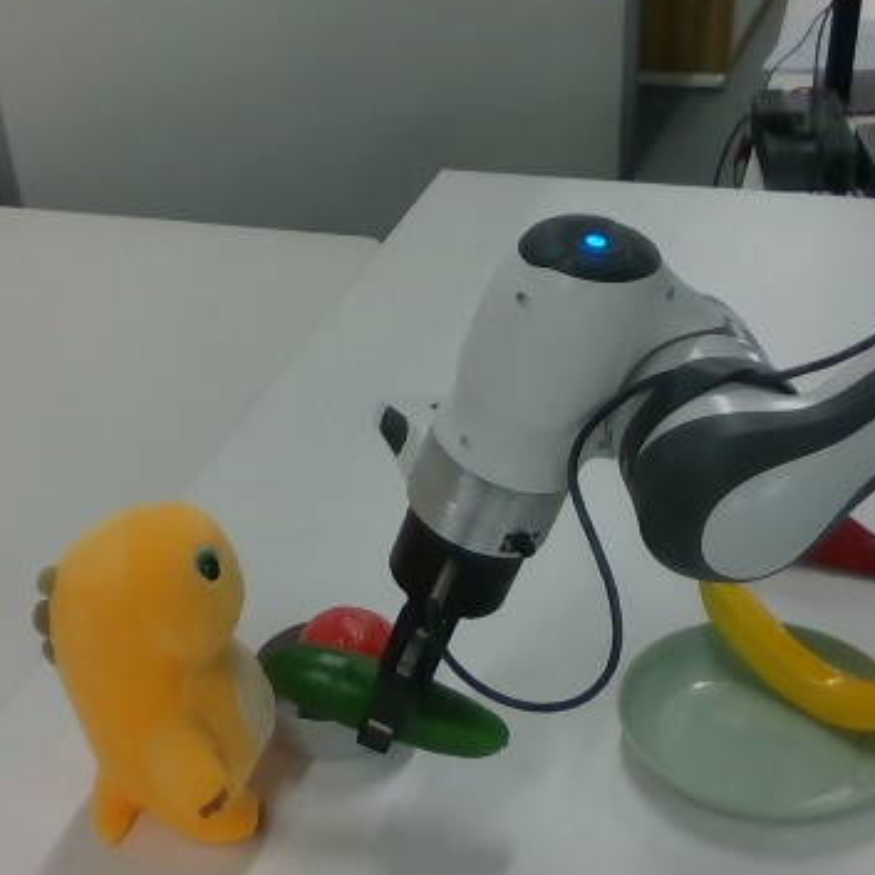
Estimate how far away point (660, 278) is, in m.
0.762
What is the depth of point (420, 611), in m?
0.878
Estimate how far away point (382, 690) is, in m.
0.885
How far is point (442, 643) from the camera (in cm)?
90.7
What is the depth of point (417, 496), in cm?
84.6
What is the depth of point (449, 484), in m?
0.821
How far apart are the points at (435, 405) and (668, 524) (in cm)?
18.3
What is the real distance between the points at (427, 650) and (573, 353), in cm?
21.3
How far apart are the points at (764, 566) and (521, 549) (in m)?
0.137
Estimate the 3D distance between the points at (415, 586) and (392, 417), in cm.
10.0
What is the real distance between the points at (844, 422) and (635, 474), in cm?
10.7
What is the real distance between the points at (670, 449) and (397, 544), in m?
0.193
